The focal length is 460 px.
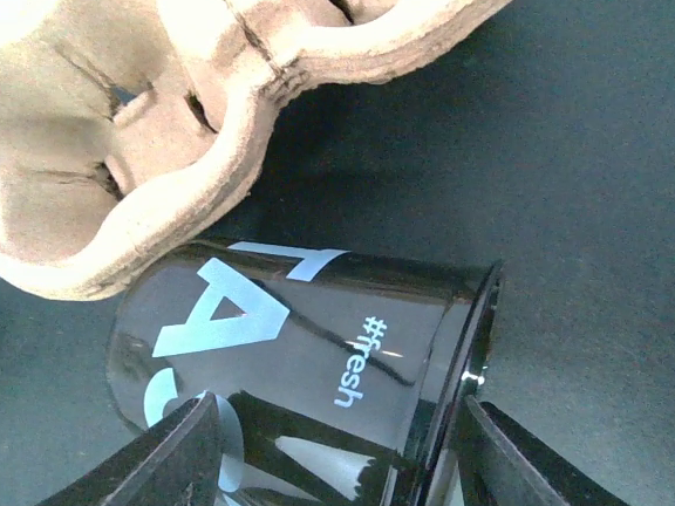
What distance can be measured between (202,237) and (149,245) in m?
0.016

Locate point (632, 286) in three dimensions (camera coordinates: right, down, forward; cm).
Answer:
(9.6, 1.1, 14.8)

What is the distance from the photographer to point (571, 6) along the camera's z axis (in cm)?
16.6

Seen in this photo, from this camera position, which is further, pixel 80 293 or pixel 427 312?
pixel 80 293

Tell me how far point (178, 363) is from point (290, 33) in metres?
0.093

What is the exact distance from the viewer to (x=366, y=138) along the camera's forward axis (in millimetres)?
178

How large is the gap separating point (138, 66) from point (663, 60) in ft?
0.612

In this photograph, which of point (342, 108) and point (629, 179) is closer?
point (629, 179)

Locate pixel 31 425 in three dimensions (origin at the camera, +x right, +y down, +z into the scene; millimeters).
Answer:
(-133, 75, 195)

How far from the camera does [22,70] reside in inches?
6.14

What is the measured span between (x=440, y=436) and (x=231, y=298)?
0.187ft

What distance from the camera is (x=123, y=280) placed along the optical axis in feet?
0.448

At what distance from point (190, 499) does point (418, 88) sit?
0.154 m

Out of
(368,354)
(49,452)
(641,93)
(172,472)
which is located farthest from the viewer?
(49,452)

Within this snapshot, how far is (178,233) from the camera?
130 millimetres

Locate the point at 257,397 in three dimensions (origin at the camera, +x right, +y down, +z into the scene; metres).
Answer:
(-0.017, 0.031, 0.096)

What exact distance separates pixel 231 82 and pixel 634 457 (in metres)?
0.168

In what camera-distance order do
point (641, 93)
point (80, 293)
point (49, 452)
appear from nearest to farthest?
1. point (80, 293)
2. point (641, 93)
3. point (49, 452)

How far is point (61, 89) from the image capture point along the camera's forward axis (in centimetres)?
16.6

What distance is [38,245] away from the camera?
14.4 cm

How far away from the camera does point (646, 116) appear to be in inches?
6.10

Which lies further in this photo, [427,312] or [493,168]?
[493,168]

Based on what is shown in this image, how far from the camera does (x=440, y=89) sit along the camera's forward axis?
174mm
